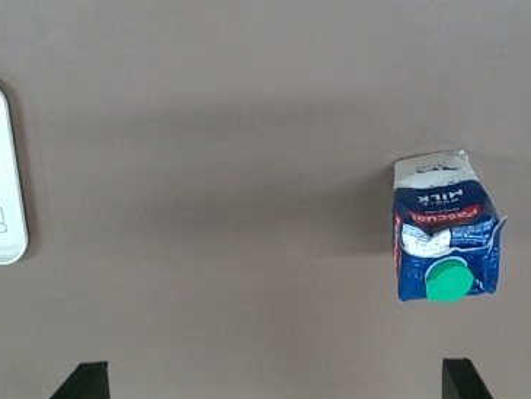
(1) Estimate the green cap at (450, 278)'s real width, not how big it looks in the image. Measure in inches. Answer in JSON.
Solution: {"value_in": 1.3}
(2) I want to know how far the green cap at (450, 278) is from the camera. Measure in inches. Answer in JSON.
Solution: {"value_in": 15.5}
